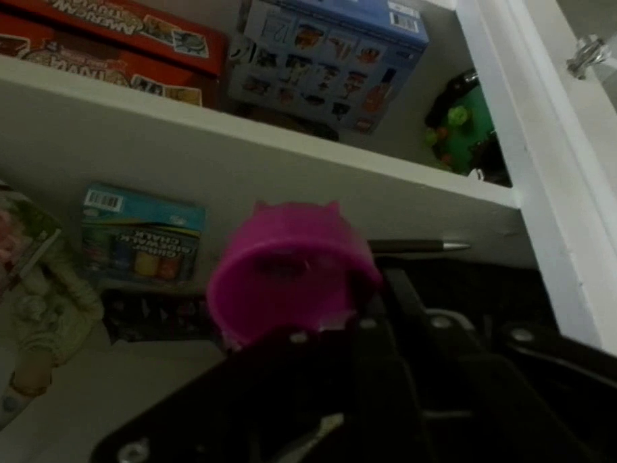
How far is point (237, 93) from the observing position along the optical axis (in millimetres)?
596

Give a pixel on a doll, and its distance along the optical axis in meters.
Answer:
[36, 354], 0.423 meters

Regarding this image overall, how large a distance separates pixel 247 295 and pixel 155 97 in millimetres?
209

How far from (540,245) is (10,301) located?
0.47 m

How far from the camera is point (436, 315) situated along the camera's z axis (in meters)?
0.13

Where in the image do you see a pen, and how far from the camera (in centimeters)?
[417, 246], 43.6 centimeters

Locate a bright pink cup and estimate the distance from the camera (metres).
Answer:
[286, 293], 0.184 metres

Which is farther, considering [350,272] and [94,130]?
[94,130]

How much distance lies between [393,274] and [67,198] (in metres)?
0.32

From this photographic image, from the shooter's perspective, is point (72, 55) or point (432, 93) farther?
point (432, 93)

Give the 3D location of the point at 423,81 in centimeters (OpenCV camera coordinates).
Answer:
(14.7, -19.3, 64.4)

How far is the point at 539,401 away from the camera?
0.09m

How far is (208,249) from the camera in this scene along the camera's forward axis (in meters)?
0.44

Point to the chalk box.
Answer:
(139, 235)

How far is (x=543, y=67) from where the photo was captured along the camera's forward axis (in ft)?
1.56

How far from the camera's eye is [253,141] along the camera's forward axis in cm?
34.6

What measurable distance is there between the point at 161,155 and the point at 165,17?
0.29m

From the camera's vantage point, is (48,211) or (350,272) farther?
(48,211)

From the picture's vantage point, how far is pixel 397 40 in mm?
540

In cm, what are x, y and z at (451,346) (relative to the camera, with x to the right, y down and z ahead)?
(3.3, 2.7, 11.7)

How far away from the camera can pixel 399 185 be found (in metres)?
0.38
